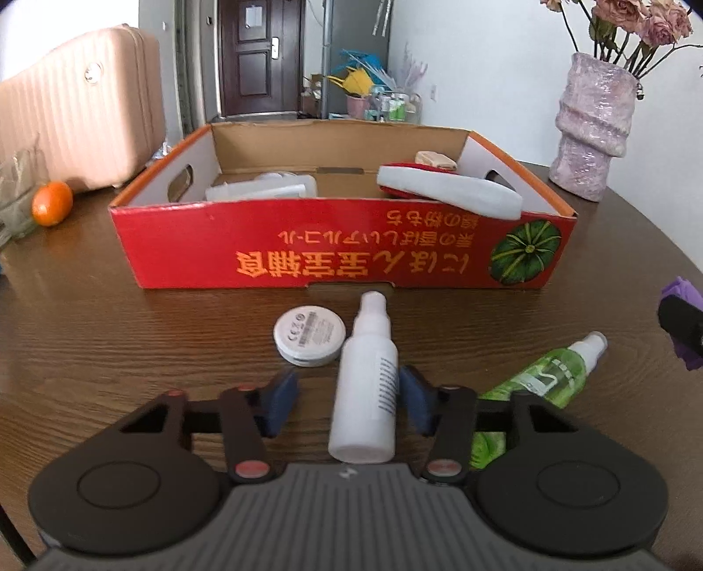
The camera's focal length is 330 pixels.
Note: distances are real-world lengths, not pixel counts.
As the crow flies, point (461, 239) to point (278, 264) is 11.8 cm.
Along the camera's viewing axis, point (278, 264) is 20.7 cm out.
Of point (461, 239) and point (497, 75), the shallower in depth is point (461, 239).
